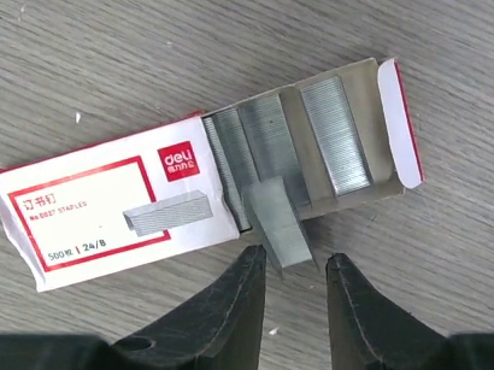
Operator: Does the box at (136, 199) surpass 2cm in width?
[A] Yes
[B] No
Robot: [A] Yes
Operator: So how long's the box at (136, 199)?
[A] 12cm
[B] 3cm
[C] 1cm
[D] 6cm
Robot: [A] 12cm
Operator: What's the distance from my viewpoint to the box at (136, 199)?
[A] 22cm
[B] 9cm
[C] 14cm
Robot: [C] 14cm
